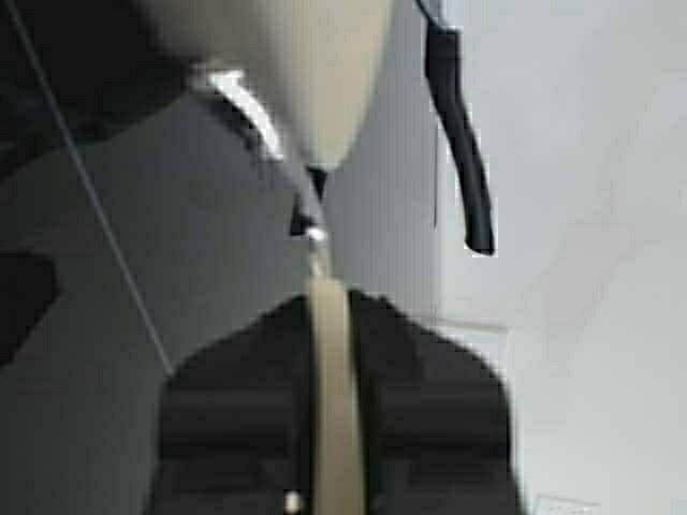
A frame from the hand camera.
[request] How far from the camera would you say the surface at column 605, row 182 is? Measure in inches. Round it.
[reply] about 30 in
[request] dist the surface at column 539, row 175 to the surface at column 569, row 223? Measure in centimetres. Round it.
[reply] about 7 cm
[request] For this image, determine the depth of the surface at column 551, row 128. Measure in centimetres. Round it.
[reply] about 75 cm
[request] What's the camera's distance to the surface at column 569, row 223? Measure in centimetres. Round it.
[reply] about 81 cm
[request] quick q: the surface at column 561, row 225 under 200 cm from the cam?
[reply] yes
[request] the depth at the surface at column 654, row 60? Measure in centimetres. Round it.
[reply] about 69 cm
